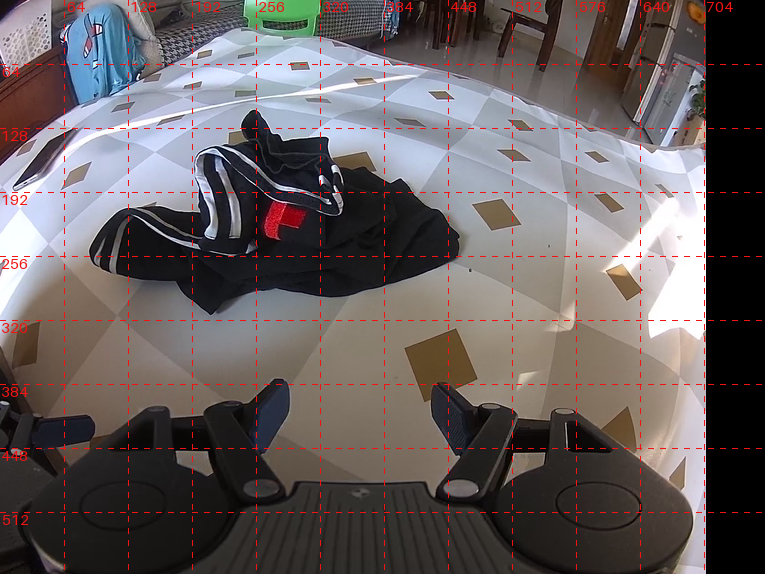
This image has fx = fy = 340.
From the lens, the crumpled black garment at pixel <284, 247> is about 24.1 cm away.
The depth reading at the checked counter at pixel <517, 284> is 27.6 cm.
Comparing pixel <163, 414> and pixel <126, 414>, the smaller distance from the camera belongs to pixel <163, 414>.
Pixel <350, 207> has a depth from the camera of 25.1 cm.
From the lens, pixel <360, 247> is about 25.2 cm away.
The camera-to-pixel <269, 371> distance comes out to 22.4 cm.
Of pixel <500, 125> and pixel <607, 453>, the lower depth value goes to pixel <607, 453>.
